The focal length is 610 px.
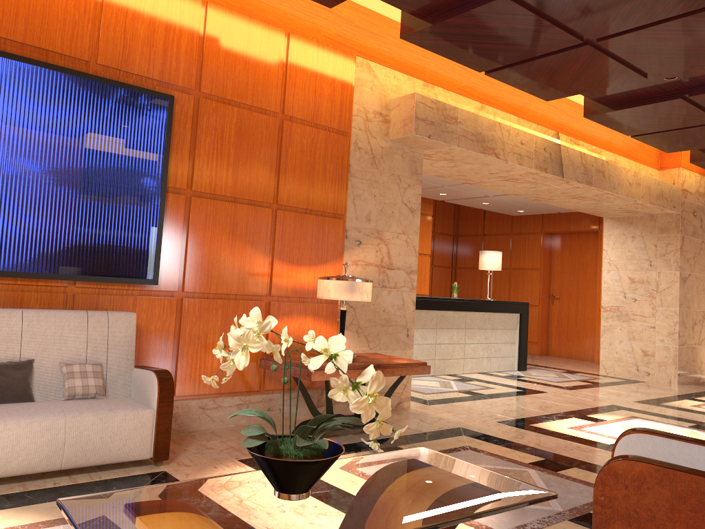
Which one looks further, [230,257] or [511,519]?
[230,257]

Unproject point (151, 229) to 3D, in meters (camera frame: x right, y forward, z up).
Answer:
(-1.50, 4.55, 0.08)

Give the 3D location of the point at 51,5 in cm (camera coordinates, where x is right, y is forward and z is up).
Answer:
(-207, 419, 161)

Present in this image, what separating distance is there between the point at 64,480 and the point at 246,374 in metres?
1.79

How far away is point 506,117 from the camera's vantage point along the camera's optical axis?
24.7 ft

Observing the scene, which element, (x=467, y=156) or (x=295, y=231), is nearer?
(x=295, y=231)

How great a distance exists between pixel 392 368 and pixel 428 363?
13.3 ft

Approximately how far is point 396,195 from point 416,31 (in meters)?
1.86

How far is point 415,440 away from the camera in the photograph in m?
4.95

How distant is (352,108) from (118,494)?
4.59 m

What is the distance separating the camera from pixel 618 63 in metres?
5.29

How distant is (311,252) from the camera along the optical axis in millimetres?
5545

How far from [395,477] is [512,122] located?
610cm

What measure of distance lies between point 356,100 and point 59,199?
2.96 meters

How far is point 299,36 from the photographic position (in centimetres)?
552

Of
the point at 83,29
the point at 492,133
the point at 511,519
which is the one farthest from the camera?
the point at 492,133

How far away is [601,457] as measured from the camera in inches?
188

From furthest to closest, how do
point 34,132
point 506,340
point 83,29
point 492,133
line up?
point 506,340 > point 492,133 > point 83,29 > point 34,132

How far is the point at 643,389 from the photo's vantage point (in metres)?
8.86

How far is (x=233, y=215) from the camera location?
5046 millimetres

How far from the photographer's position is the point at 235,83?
5.08 metres

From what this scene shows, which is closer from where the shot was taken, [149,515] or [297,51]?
[149,515]

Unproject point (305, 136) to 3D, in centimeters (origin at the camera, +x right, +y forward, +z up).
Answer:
(-43, 553, 94)
